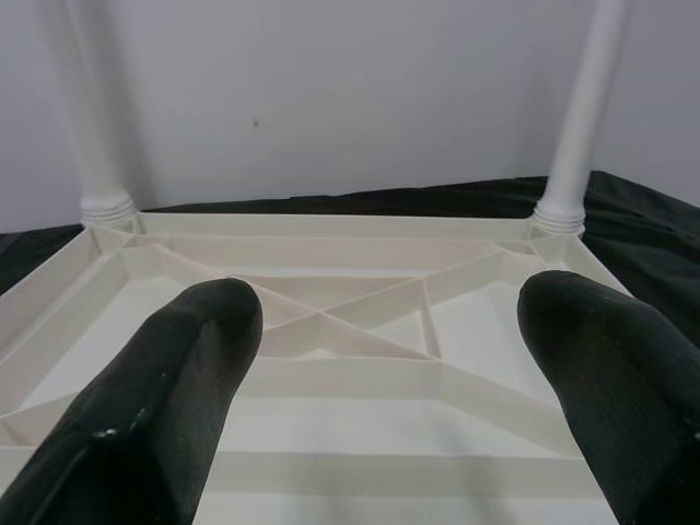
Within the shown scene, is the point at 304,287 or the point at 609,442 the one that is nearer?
the point at 609,442

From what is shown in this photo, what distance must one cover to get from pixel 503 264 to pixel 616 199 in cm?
32.1

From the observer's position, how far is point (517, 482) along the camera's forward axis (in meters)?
0.219

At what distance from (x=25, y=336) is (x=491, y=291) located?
37.6 centimetres

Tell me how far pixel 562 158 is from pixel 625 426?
1.373 feet

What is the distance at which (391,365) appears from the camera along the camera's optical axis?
0.293m

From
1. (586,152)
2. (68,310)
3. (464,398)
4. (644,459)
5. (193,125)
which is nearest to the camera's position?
(644,459)

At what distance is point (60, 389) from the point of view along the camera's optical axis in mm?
287

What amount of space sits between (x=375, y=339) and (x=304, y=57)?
37.6cm

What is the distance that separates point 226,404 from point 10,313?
326mm

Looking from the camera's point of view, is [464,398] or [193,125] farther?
[193,125]

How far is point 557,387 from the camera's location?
91 mm

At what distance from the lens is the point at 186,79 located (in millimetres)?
502

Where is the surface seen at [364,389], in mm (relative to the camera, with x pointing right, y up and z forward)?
(7, -83, 291)

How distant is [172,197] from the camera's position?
554 millimetres

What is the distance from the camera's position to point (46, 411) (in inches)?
9.96

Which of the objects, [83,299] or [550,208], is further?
[550,208]

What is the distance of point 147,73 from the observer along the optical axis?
1.600ft

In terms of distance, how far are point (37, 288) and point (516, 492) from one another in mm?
371

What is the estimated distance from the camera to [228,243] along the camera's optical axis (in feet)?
1.446

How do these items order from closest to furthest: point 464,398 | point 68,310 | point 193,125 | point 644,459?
point 644,459 → point 464,398 → point 68,310 → point 193,125

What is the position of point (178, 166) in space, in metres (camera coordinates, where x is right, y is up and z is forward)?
(-0.215, 0.119, 0.540)

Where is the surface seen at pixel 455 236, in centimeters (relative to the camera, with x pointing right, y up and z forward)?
(10.4, 2.8, 45.4)
